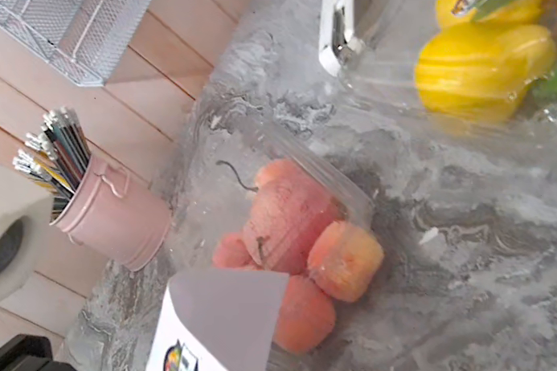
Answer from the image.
How broad is the pencil cup? Round it.
0.11 m.
